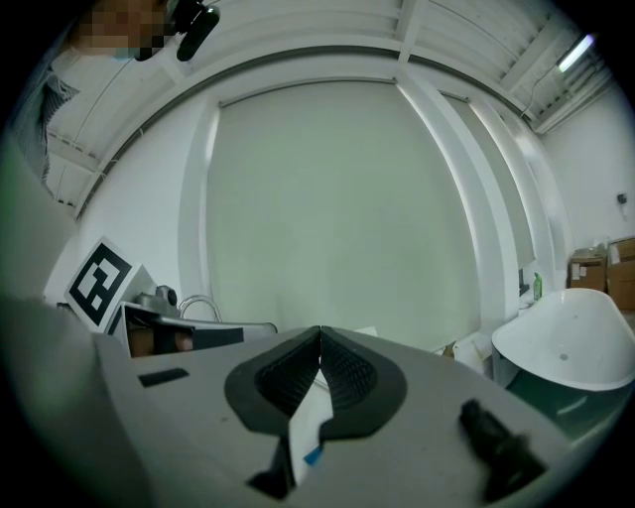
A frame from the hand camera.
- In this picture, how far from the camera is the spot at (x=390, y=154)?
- 0.751 m from the camera.
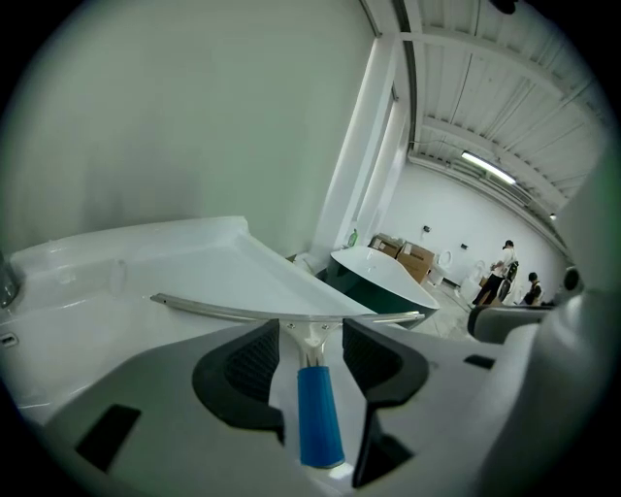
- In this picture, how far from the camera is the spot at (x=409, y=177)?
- 3.224 m from the camera.
